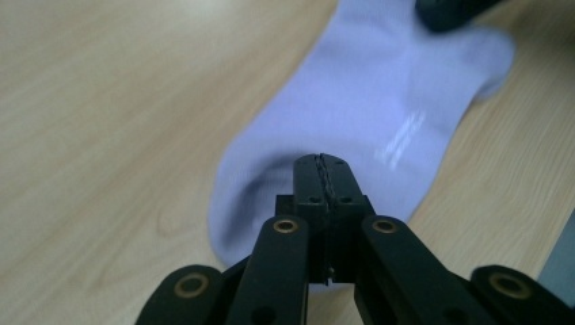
the surface at (487, 210) depth	135 mm.
the sock seen at (365, 122) depth from viewpoint	140 mm.
camera depth of the surface at (41, 270)	118 mm.
camera range to the surface at (139, 199)	131 mm.
the surface at (83, 168) range from camera	136 mm.
farther from camera (the surface at (442, 155) vs the surface at (312, 232))	The surface at (442, 155).
